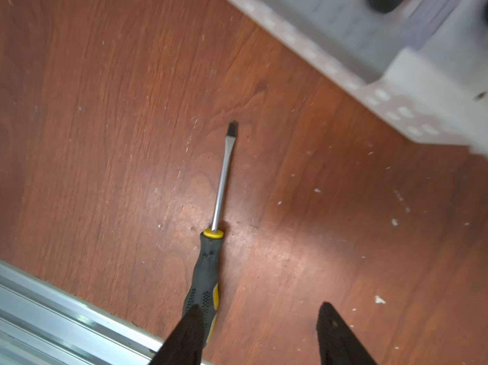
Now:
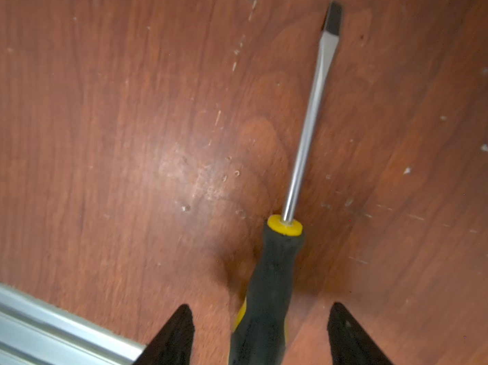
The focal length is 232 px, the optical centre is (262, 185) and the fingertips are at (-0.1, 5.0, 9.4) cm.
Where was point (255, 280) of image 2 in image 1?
[196, 266]
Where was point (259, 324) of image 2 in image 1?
[196, 292]
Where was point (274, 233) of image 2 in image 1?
[205, 237]
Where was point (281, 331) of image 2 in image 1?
[211, 297]
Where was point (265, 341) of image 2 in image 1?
[201, 303]
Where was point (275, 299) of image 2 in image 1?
[205, 275]
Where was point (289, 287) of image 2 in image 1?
[214, 268]
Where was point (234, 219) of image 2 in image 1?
[188, 232]
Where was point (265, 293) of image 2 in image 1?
[200, 272]
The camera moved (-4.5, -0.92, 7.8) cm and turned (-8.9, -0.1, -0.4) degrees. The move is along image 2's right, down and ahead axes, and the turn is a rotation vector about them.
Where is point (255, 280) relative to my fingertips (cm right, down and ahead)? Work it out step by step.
In image 1: (196, 266)
Lens distortion: small
Corrected for the turn = (196, 266) rotated by (8.9, 0.1, 0.4) degrees = (199, 227)
Disparity in x = 199 - 255 = -56 px
Pixels from centre = 199 - 262 = -63 px
Depth = (focal length × move right - pixels from centre × move ahead) / disparity = (232 × (-4.5) - (-63) × 7.8) / (-56) = (-1044 - (-491.4)) / (-56) = -552.6 / (-56) = 9.9 cm
Right of the camera ≈ -0.3 cm
Down from the camera ≈ 3.8 cm
From the fingertips = (right, down, depth) - fingertips = (-0.3, 3.8, 9.9) - (-0.1, 5.0, 9.4) = (-0.2, -1.2, 0.5) cm
Between the fingers? maybe
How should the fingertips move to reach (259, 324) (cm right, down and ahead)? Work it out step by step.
In image 1: (196, 292)
Lens distortion: small
Corrected for the turn = (196, 292) rotated by (8.9, 0.1, 0.4) degrees = (200, 250)
Disparity in y = 250 - 324 = -74 px
Pixels from centre = 250 - 185 = 65 px
Depth = (focal length × move down - pixels from centre × move ahead) / disparity = (232 × (-0.92) - 65 × 7.8) / (-74) = (-213.44 - 507) / (-74) = -720.44 / (-74) = 9.7 cm
Right of the camera ≈ -0.1 cm
Down from the camera ≈ 5.5 cm
From the fingertips = (right, down, depth) - fingertips = (-0.1, 5.5, 9.7) - (-0.1, 5.0, 9.4) = (0.0, 0.5, 0.3) cm
Between the fingers? yes
